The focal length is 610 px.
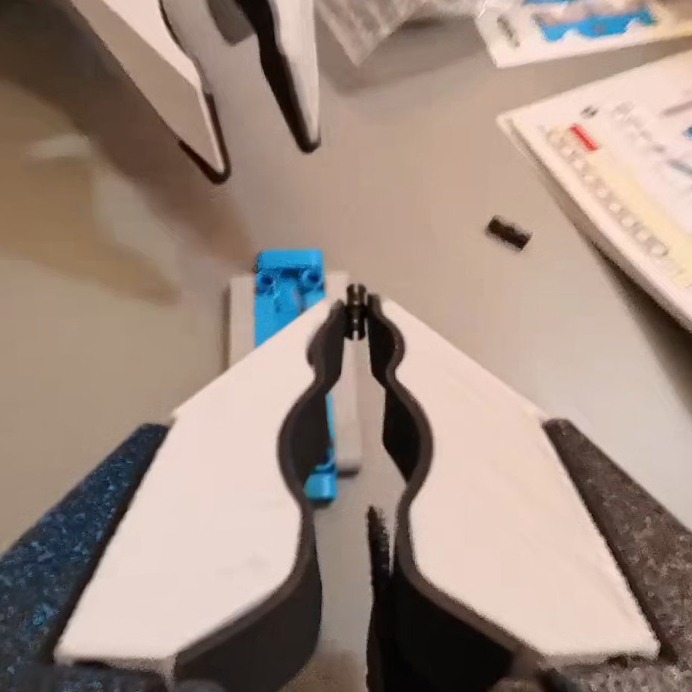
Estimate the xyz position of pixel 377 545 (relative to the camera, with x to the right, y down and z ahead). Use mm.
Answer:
(10, 59, 178)

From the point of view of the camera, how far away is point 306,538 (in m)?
0.07

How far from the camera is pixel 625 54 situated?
27.6cm

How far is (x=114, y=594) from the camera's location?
69mm

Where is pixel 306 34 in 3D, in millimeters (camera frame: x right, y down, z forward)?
(-11, -89, 181)

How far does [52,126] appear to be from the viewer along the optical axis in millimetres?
252

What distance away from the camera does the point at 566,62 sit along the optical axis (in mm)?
273

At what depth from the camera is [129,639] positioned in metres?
0.07

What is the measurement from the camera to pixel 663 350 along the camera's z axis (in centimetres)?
20.8

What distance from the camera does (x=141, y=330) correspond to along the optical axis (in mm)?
211

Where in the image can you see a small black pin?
(355, 304)
